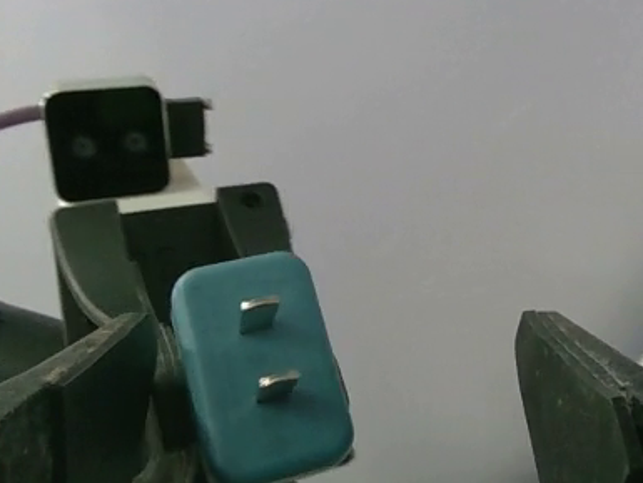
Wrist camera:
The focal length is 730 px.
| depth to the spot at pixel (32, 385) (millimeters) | 105 |
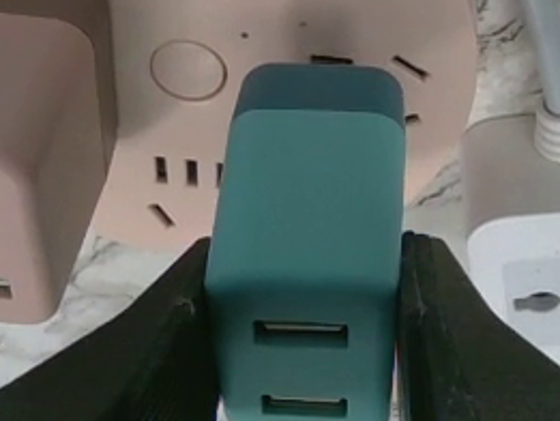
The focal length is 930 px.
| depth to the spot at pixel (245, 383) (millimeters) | 133 |
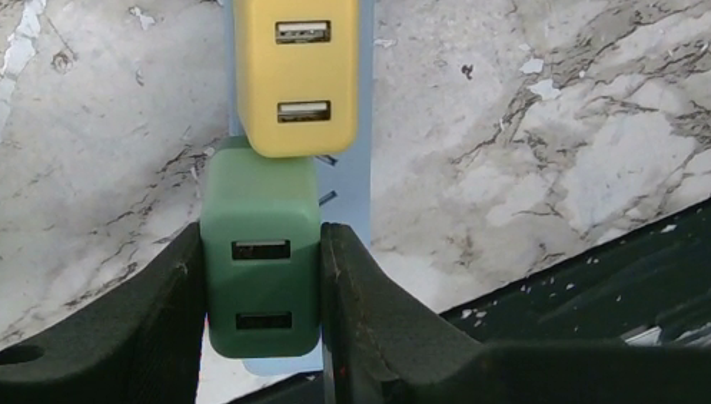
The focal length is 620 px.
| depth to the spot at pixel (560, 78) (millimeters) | 236 |
